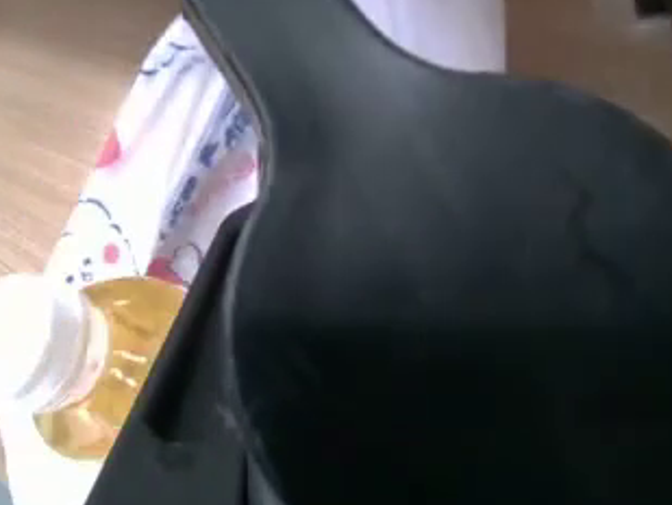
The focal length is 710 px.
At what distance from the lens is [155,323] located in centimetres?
22.3

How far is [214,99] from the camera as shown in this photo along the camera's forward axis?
1.260ft

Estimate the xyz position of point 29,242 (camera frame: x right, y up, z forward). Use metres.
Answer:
(-0.208, 0.006, 0.479)

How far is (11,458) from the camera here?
0.33 meters

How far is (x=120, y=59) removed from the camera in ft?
1.68

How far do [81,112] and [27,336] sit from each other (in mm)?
353

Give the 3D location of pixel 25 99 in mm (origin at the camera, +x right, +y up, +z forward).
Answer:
(-240, 118, 545)

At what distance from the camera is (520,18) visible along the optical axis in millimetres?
377

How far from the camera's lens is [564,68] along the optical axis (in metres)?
0.35

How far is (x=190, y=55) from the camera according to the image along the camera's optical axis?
37.2 cm

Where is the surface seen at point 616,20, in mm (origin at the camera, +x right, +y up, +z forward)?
(137, 113, 352)

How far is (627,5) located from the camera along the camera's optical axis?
0.35 metres

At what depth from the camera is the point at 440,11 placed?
316 mm
